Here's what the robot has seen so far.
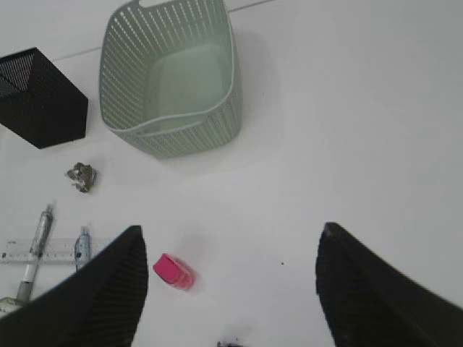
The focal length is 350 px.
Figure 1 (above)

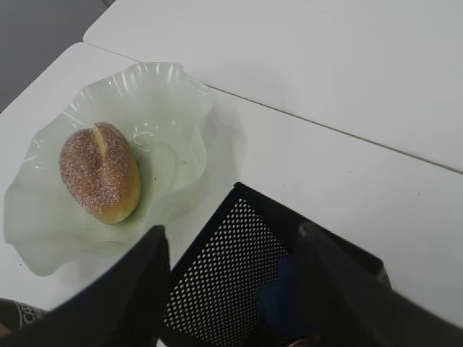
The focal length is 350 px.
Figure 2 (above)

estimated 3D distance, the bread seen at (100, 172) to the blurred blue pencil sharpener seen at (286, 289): 7 in
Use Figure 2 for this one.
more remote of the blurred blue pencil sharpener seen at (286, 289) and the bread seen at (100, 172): the bread
